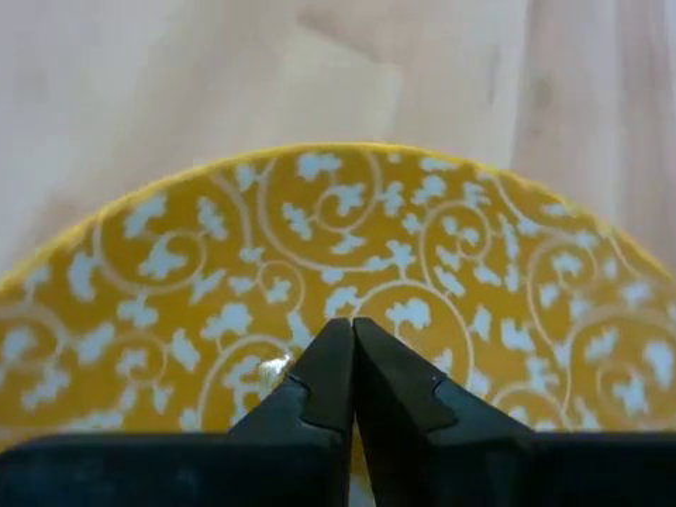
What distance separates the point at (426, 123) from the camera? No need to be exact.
Somewhere near 0.15 metres.
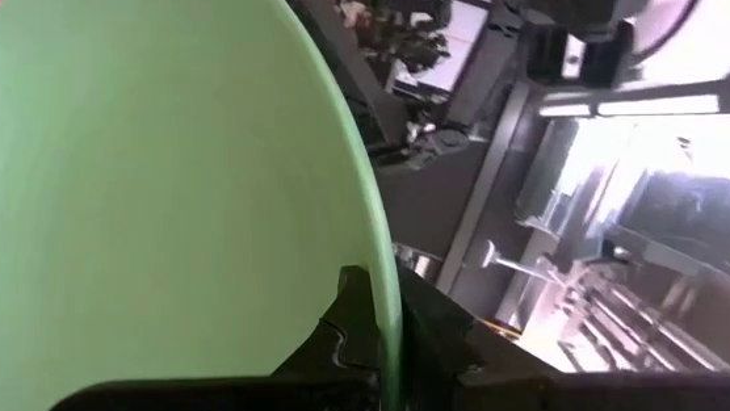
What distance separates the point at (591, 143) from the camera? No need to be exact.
Somewhere near 3.66 metres.
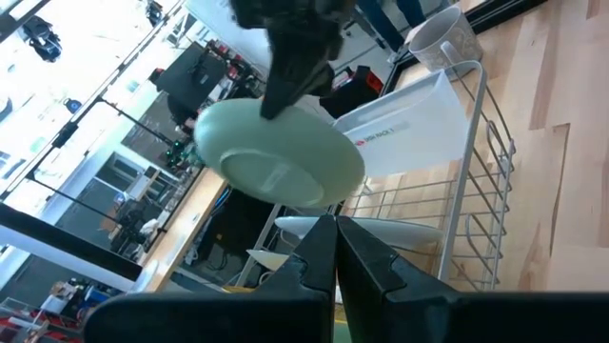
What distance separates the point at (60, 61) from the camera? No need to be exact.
Somewhere near 3.51 metres.
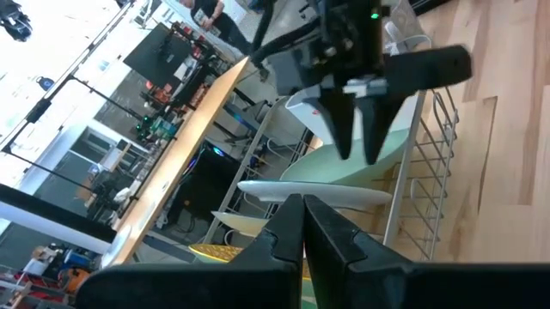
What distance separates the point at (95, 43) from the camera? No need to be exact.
Somewhere near 3.65 metres.
